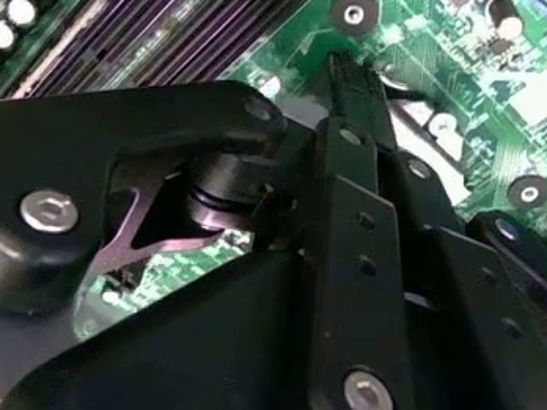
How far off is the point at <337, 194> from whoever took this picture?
94mm.
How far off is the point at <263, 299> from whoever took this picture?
80mm.
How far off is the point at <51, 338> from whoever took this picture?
76mm.
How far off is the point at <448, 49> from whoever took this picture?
151mm.
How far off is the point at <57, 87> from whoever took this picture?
156mm.
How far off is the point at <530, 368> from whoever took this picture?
79mm.
